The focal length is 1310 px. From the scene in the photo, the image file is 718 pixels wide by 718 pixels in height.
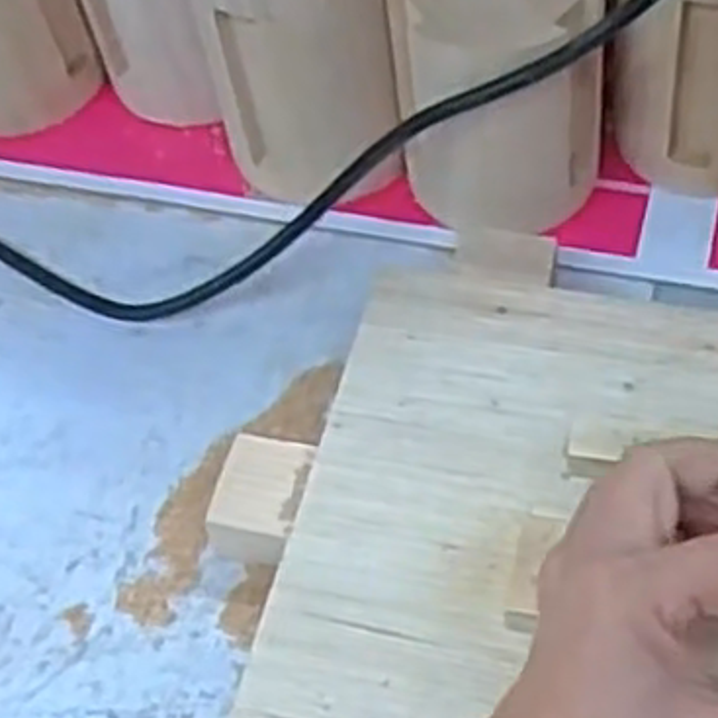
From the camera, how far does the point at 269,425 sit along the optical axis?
1.616ft

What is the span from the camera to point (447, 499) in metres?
0.428

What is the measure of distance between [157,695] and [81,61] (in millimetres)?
291

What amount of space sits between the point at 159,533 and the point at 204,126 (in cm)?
20.1

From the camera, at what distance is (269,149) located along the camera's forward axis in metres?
0.541

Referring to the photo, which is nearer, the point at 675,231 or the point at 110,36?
the point at 675,231

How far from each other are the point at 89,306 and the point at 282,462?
132mm

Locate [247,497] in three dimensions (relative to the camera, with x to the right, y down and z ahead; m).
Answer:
(-0.037, 0.047, 0.448)

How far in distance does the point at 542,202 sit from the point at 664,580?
0.219 m

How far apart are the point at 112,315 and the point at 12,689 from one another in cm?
15.6

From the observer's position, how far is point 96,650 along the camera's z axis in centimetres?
45.0

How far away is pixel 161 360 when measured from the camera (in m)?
0.519

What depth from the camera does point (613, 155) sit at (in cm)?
54.1

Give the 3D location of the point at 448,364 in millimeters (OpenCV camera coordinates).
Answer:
(32, 2, 458)

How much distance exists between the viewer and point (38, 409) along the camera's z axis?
514mm

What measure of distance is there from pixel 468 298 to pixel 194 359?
0.371ft

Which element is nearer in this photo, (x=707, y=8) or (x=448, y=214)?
(x=707, y=8)

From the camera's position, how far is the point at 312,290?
20.72 inches

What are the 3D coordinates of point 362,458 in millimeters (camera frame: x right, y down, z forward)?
(2, 33, 443)

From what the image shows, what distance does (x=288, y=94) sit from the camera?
0.507 m

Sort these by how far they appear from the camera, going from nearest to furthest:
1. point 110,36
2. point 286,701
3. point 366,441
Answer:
point 286,701
point 366,441
point 110,36

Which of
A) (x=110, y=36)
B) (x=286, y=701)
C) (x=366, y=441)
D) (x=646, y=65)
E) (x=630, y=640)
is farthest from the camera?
(x=110, y=36)

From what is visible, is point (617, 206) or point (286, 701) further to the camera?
point (617, 206)
